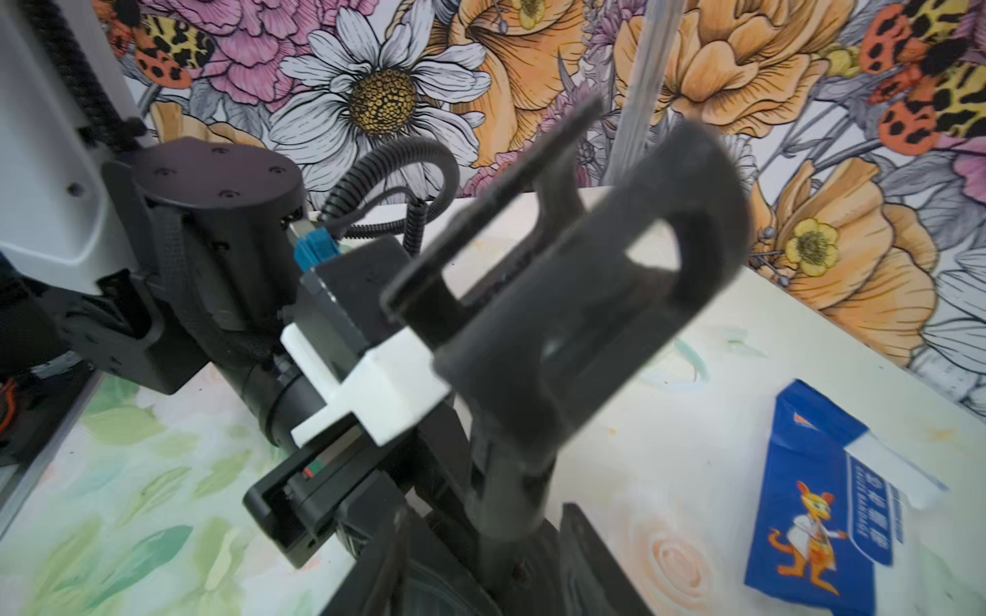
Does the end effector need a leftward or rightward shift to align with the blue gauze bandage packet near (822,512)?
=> right
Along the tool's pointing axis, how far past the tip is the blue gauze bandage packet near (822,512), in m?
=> 0.072
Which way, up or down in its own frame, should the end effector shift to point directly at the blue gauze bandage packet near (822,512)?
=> down
